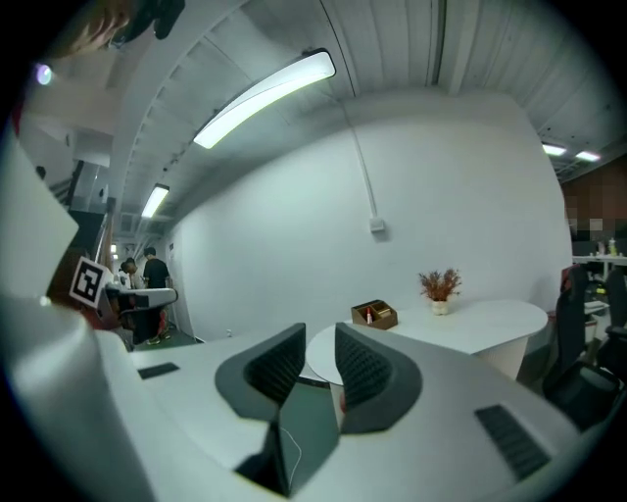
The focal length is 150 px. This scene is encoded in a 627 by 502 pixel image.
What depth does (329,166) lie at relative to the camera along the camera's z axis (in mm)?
1081

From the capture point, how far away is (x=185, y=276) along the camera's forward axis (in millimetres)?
1989

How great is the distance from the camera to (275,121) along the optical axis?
4.010 ft

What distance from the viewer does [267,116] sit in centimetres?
114.1

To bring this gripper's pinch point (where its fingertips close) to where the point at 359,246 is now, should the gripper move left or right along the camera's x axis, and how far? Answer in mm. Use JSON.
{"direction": "right", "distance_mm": 288}

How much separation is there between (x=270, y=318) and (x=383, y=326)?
0.988 meters

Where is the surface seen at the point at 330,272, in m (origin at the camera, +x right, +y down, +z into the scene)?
(0.093, 0.167, 1.053)

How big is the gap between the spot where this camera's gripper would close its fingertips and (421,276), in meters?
0.914

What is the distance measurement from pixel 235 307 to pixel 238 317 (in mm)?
113

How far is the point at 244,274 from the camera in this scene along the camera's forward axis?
1.388 metres

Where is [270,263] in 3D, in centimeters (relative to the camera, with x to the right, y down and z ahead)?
(-41.1, 12.5, 125.7)

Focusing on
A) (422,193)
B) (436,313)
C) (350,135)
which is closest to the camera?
(436,313)

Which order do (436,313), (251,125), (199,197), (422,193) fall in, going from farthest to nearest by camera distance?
(199,197) > (251,125) > (422,193) > (436,313)

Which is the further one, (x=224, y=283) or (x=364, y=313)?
(x=224, y=283)

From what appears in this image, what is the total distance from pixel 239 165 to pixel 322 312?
183.2 centimetres

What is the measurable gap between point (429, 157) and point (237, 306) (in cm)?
218.8

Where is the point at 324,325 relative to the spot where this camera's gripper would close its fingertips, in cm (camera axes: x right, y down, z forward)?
(6.1, 52.9, 94.8)

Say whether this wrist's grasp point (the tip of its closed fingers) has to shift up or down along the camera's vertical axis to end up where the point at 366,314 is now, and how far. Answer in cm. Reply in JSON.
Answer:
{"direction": "down", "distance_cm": 30.7}

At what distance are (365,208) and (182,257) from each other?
2953 mm

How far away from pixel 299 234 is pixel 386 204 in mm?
681

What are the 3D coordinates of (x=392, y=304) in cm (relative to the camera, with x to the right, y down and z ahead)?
(49.5, 36.8, 88.5)

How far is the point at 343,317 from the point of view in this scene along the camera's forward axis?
1.004 meters

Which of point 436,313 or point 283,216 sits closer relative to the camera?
point 436,313

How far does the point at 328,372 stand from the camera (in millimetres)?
446

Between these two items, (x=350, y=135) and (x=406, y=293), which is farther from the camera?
(x=350, y=135)

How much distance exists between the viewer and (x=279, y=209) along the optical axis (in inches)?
48.88

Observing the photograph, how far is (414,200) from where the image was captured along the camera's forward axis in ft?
2.782
